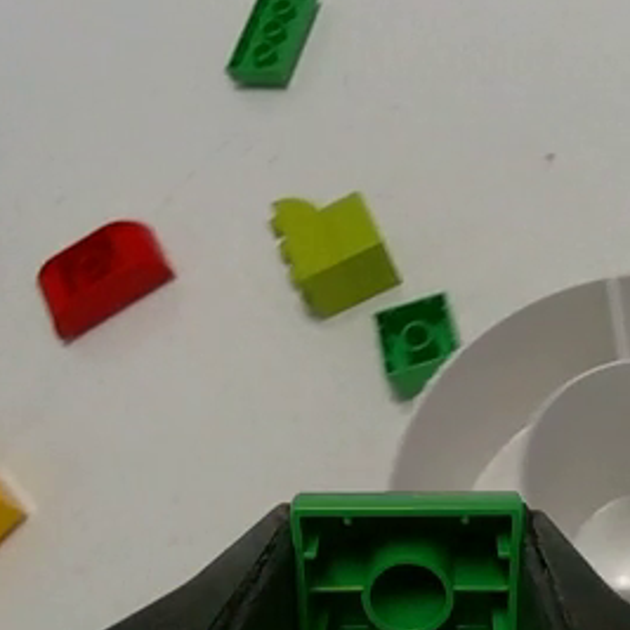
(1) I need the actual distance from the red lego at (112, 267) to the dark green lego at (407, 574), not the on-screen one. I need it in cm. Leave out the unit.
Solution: 34.7
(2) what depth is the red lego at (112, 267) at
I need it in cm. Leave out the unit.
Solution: 43.3
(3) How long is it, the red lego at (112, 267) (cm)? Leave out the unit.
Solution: 5.9
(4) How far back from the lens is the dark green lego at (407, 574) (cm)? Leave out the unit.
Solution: 13.7
